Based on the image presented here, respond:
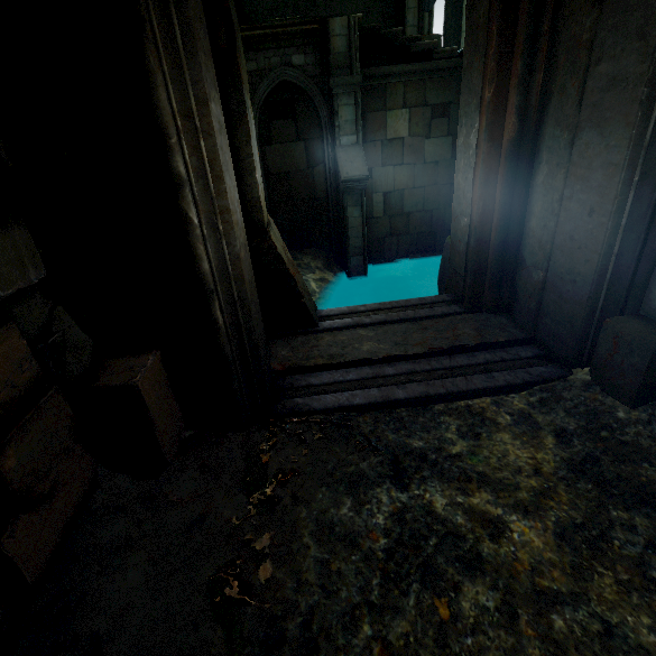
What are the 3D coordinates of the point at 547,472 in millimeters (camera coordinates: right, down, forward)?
(1336, 879, 2254)

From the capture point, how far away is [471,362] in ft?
10.4

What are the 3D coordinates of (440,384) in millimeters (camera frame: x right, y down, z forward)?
(904, 451, 2951)

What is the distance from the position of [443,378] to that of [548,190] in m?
1.78

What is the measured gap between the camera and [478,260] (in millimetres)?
3791

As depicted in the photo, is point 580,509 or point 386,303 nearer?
point 580,509

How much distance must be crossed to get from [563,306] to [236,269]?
258 cm

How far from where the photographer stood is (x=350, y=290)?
32.5 ft

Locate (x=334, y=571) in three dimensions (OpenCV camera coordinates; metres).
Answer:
(0.03, 1.20, 1.81)

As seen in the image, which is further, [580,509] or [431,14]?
[431,14]

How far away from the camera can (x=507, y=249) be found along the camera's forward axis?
3.59m

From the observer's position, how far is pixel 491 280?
3725 millimetres

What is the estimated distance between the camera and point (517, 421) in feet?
8.74

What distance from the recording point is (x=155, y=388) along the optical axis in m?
2.12

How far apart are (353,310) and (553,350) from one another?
6.65 feet

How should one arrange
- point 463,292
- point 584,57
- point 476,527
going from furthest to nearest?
1. point 463,292
2. point 584,57
3. point 476,527

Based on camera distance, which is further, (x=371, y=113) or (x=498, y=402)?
(x=371, y=113)

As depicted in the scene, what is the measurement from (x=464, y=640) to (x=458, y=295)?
134 inches

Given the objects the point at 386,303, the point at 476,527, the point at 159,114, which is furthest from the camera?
the point at 386,303

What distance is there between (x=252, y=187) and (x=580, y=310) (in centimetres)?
289

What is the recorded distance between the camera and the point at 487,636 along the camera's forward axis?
156 cm

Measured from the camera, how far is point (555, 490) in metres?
2.14

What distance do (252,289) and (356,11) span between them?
39.6 feet
